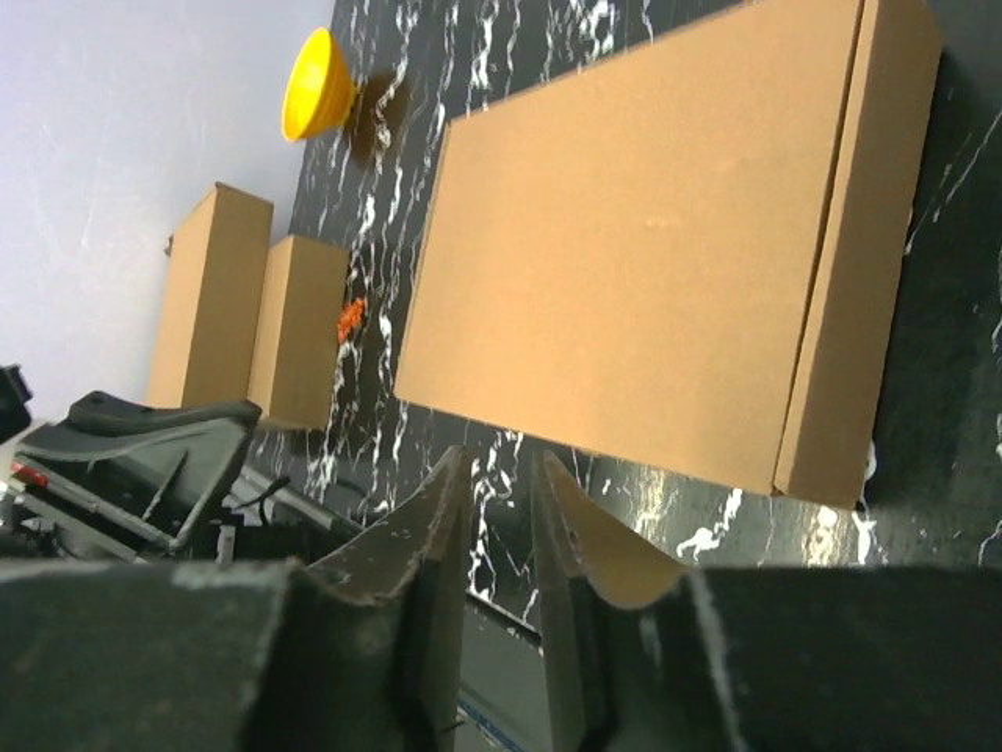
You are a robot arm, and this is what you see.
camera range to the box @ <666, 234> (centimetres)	24.5
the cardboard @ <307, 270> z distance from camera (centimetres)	60.6
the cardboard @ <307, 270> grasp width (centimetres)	8.0
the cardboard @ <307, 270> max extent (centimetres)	18.6
